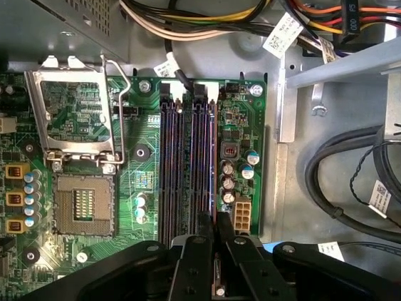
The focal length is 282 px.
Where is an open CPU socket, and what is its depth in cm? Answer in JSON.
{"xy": [83, 204], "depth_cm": 18.9}
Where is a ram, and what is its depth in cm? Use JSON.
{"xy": [214, 173], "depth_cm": 17.7}
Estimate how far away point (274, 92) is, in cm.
19.0
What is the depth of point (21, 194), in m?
0.182
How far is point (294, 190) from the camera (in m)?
0.202
